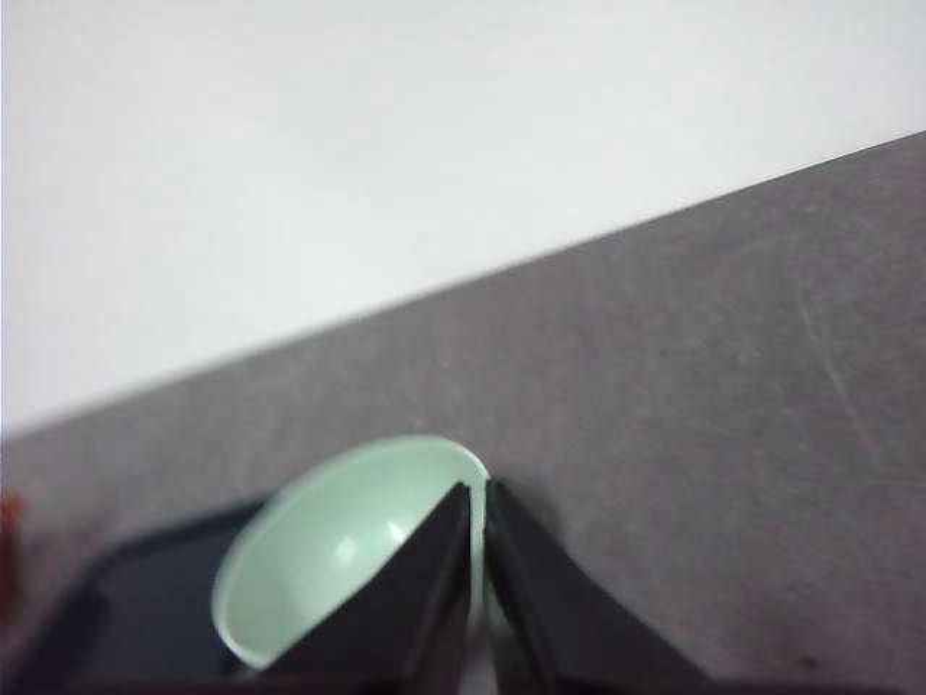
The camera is 9 inches above the table.
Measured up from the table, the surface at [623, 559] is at 0 inches.
